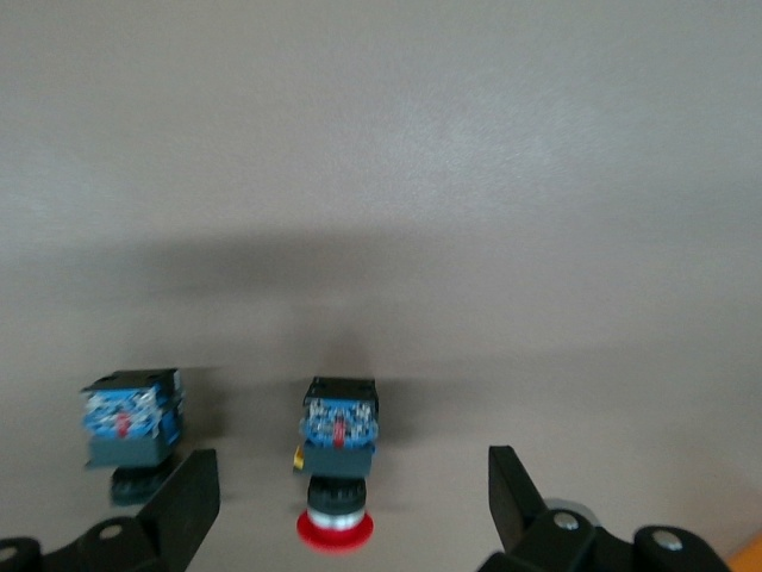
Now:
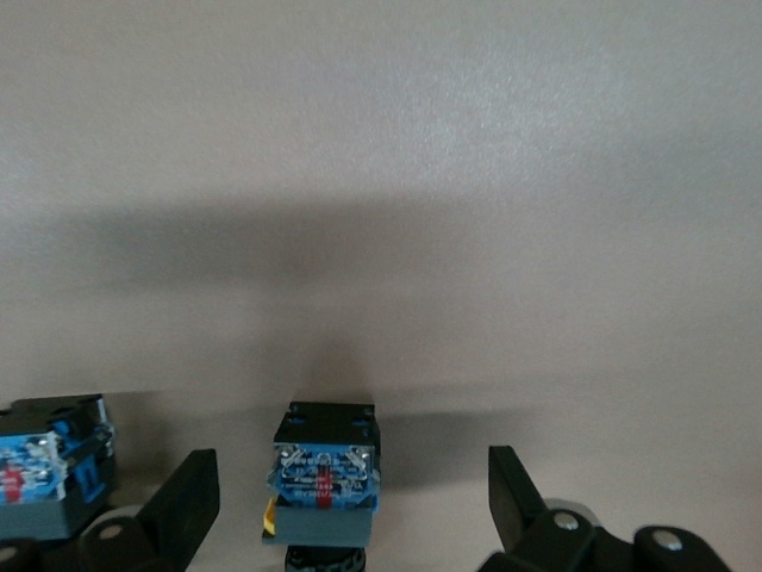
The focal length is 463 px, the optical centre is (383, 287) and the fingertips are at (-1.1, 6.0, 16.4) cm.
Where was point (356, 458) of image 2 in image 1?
[361, 412]
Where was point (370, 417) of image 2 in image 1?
[372, 387]
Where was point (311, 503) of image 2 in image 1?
[329, 444]
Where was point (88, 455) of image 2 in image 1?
[169, 410]
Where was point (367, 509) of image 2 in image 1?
[368, 450]
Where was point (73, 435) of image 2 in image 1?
[162, 393]
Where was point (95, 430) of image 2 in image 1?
[173, 393]
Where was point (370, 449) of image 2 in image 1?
[372, 405]
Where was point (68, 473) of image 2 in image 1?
[160, 419]
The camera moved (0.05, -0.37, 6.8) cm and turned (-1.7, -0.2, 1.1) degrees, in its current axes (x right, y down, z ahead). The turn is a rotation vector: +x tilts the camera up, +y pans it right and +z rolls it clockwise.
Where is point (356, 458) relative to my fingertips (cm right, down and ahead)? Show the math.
Match in image 1: (361, 412)
Lens distortion: small
Without the rotation = (361, 412) rotated by (1.7, 0.2, -1.1) degrees = (365, 398)
Parallax in y = 398 − 458 = -60 px
Pixels from centre = 398 − 287 = 111 px
Depth = (focal length × move down − pixels from centre × move ahead) / parallax = (463 × (-0.37) − 111 × 6.8) / (-60) = (-171.31 − 754.8) / (-60) = -926.11 / (-60) = 15.4 cm
Right of the camera = (x − centre x) × depth / focal length = (356 − 383) × 15.4 / 463 = -0.9 cm
Down from the camera = (y − centre y) × depth / focal length = (458 − 287) × 15.4 / 463 = 5.7 cm
From the fingertips = (right, down, depth) − fingertips = (-0.9, 5.7, 15.4) − (-1.1, 6.0, 16.4) = (0.2, -0.3, -1.0) cm
Between the fingers? yes
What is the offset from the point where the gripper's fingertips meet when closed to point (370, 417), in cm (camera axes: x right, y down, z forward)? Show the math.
Match in image 1: (372, 387)
Lens distortion: small
Without the rotation = (372, 387) rotated by (1.7, 0.2, -1.1) degrees = (375, 373)
Parallax in y = 373 − 417 = -44 px
Pixels from centre = 373 − 287 = 86 px
Depth = (focal length × move down − pixels from centre × move ahead) / parallax = (463 × (-0.37) − 86 × 6.8) / (-44) = (-171.31 − 584.8) / (-44) = -756.11 / (-44) = 17.2 cm
Right of the camera = (x − centre x) × depth / focal length = (370 − 383) × 17.2 / 463 = -0.5 cm
Down from the camera = (y − centre y) × depth / focal length = (417 − 287) × 17.2 / 463 = 4.8 cm
From the fingertips = (right, down, depth) − fingertips = (-0.5, 4.8, 17.2) − (-1.1, 6.0, 16.4) = (0.6, -1.2, 0.8) cm
Between the fingers? maybe
